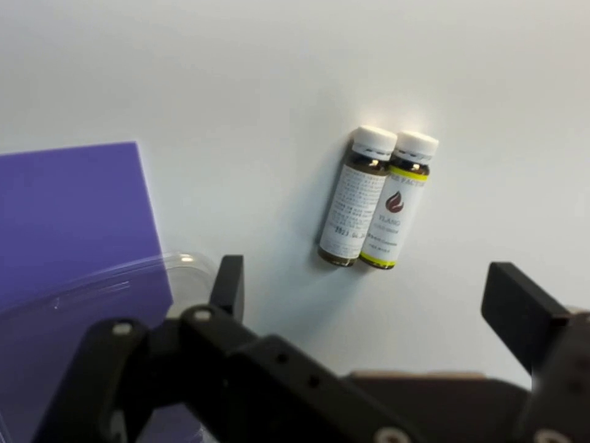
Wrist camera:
depth check: the spot at pixel (560, 280) beyond the spot at pixel (54, 79)? Answer: yes
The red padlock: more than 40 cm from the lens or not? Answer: no red padlock in view
